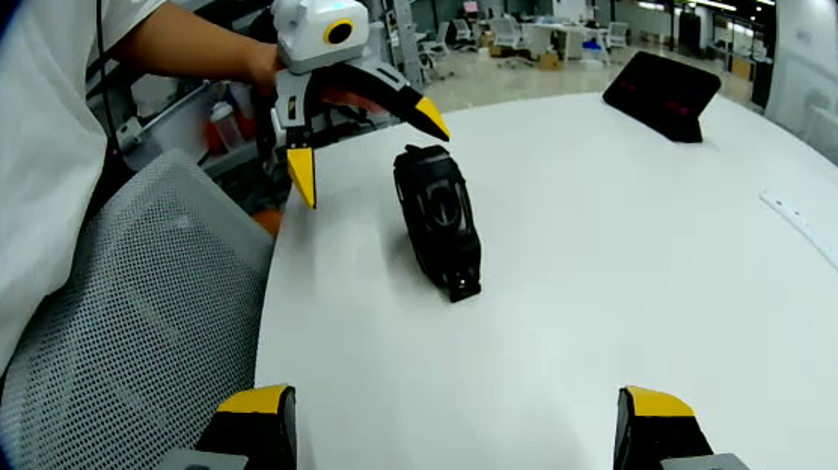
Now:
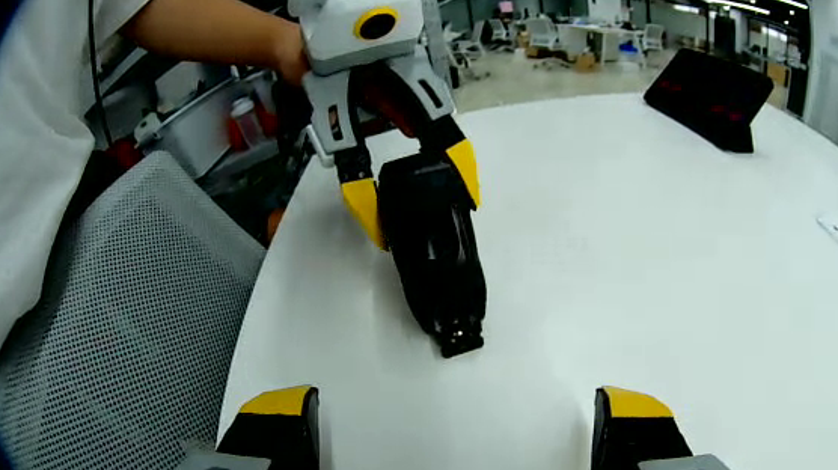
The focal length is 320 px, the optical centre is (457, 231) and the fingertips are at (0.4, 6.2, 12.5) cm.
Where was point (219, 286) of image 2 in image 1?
[235, 274]
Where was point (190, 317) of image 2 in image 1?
[210, 302]
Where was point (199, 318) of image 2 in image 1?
[218, 304]
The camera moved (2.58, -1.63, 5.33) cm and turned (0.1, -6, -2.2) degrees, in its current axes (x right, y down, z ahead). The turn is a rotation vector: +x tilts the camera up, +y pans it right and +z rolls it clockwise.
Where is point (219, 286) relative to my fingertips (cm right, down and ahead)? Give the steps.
Match in image 1: (235, 274)
Lens distortion: too large to triangulate
Depth ≈ 24.1 cm
Right of the camera ≈ -22.8 cm
Down from the camera ≈ 5.4 cm
Offset = (right, down, depth) - fingertips = (-22.8, 5.4, 24.1) - (0.4, 6.2, 12.5) = (-23.2, -0.8, 11.6) cm
Between the fingers? no
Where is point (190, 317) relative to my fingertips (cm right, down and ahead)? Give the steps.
Match in image 1: (210, 302)
Lens distortion: too large to triangulate
Depth ≈ 19.3 cm
Right of the camera ≈ -22.6 cm
Down from the camera ≈ 7.3 cm
Offset = (right, down, depth) - fingertips = (-22.6, 7.3, 19.3) - (0.4, 6.2, 12.5) = (-23.0, 1.1, 6.8) cm
Between the fingers? no
